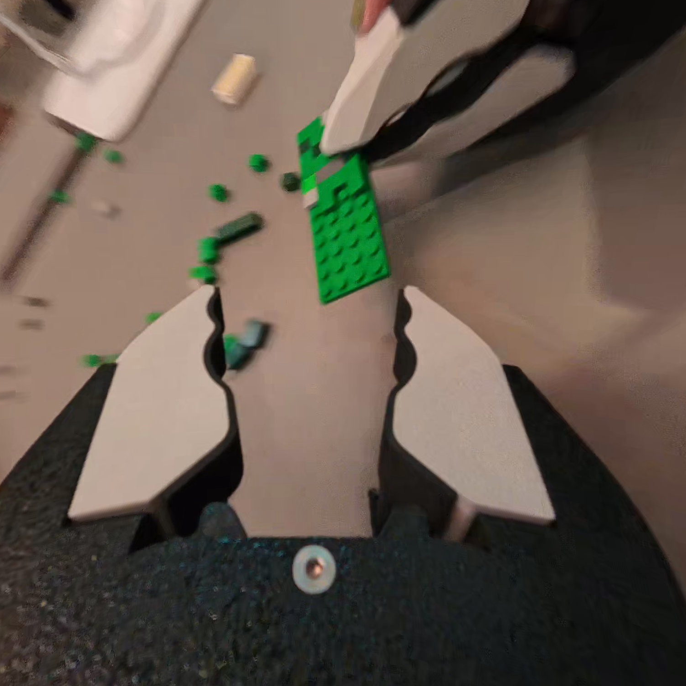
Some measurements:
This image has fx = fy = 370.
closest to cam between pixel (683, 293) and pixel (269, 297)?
pixel (683, 293)
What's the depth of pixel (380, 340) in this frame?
around 186 mm
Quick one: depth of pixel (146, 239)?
around 264 mm
